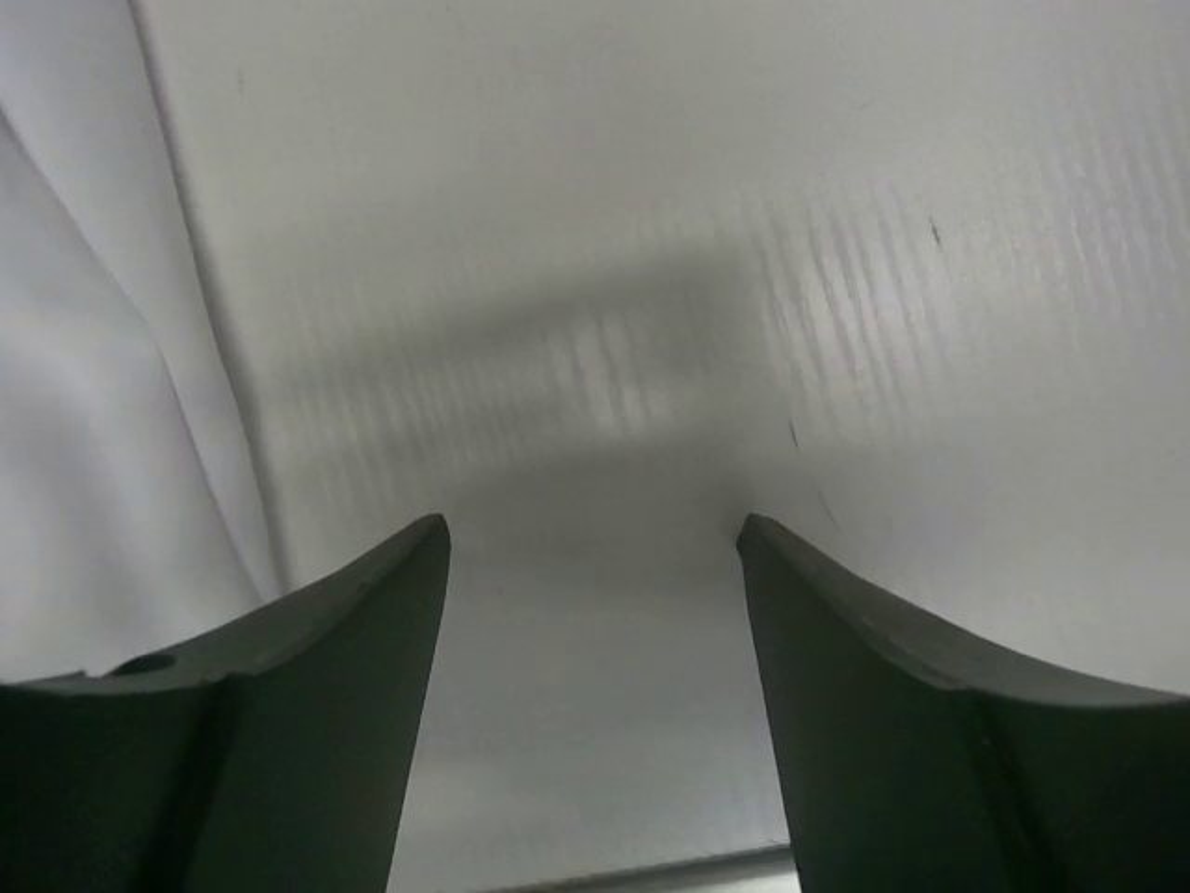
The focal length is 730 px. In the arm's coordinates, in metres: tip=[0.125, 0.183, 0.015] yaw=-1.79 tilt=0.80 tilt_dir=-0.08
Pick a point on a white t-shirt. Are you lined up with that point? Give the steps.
White t-shirt: at (93, 466)
Where the gripper would land if it went straight down: (614, 521)
Offset right in the image ≈ -0.131 m
Offset up in the image ≈ 0.012 m
Image right, in the arm's axes = (cos(yaw), sin(yaw)) = (cos(-1.79), sin(-1.79)) = (-0.217, -0.976)
Image up, in the arm's axes = (-sin(yaw), cos(yaw)) = (0.976, -0.217)
Move = offset right × image right + offset up × image up = -0.131 × (-0.217, -0.976) + 0.012 × (0.976, -0.217) = (0.040, 0.125) m
New position = tip + move = (0.125, 0.183) + (0.040, 0.125) = (0.165, 0.308) m
Length of the move = √(0.040² + 0.125²) = 0.131 m
Lined up (within 0.02 m)? 0.131 ≥ 0.02, so no
